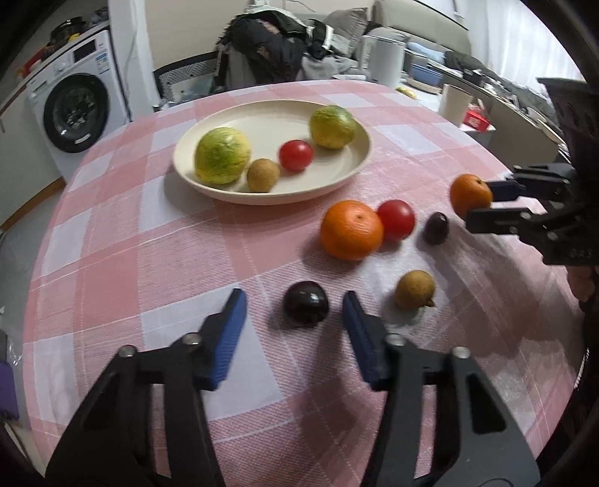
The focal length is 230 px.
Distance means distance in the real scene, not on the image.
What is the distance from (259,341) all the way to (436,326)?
0.11 metres

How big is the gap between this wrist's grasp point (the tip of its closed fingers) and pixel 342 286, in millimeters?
32

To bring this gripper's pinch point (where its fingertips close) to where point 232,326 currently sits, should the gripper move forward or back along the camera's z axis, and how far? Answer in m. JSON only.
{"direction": "back", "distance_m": 0.039}

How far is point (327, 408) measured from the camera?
0.304 feet

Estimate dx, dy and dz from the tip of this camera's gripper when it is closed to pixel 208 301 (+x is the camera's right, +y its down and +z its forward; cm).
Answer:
(-5.2, 0.6, 0.0)

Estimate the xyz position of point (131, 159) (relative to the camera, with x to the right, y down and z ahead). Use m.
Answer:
(-0.219, -0.102, 0.243)

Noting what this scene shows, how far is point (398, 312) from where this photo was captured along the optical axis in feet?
0.41

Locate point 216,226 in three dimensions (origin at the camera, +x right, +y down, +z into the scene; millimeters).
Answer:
(-58, -6, 168)

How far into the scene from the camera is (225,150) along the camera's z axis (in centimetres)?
16.1

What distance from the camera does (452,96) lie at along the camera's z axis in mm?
460

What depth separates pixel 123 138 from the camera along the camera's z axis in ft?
0.96

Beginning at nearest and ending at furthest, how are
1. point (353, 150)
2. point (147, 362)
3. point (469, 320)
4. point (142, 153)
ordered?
point (147, 362)
point (469, 320)
point (353, 150)
point (142, 153)

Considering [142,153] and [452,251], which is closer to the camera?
[452,251]

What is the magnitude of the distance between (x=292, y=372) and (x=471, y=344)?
0.12m

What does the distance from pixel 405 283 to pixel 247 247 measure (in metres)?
0.10

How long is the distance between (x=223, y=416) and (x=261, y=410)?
0.02 meters

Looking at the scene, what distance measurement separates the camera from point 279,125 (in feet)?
0.85

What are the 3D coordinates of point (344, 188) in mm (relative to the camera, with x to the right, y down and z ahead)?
(45, -40, 195)

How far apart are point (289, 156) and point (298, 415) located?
0.18 metres

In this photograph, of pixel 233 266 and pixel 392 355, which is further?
pixel 233 266

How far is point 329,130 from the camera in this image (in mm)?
201

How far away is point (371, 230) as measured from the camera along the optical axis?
0.13 m

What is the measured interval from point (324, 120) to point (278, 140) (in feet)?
0.20

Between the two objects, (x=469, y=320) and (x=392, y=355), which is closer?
(x=392, y=355)

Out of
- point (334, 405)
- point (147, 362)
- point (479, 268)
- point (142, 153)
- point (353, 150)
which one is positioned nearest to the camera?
point (147, 362)

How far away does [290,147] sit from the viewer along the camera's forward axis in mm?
186

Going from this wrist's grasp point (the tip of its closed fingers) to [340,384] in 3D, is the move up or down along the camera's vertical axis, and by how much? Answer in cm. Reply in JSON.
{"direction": "down", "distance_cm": 4.4}
